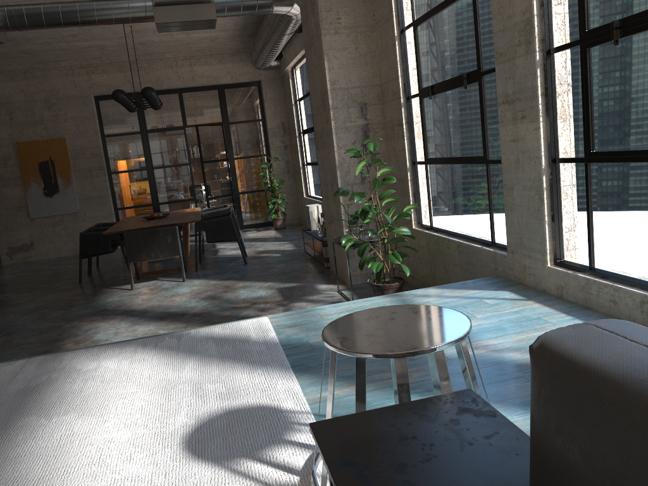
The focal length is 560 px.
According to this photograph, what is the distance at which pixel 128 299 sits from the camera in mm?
6766

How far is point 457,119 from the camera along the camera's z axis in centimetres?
449

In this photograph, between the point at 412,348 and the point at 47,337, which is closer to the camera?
the point at 412,348

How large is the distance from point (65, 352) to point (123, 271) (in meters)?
5.62

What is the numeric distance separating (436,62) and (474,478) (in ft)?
13.8

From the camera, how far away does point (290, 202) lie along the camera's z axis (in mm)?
12298

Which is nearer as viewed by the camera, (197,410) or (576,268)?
(197,410)

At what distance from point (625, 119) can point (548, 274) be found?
107 cm

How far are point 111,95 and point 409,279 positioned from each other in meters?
8.29

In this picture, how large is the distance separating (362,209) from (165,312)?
2.50m

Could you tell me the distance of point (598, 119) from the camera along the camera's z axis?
9.62 feet

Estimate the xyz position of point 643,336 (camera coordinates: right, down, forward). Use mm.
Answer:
(484, 142, 849)

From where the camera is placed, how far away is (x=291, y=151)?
12093mm

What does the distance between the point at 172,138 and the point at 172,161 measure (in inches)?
18.7

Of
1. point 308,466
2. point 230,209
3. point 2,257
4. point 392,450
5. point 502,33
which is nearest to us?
point 392,450

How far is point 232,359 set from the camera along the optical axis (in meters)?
2.95

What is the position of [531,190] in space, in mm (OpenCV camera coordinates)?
(1295, -329, 3497)

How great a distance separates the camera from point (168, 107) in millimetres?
11722

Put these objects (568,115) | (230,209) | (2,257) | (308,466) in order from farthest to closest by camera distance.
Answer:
(2,257) → (230,209) → (568,115) → (308,466)

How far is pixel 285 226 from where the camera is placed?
460 inches

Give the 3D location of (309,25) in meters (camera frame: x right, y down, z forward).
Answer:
(-0.16, -2.41, 6.22)

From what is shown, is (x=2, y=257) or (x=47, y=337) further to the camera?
(x=2, y=257)

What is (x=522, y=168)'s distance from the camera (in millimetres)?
3565
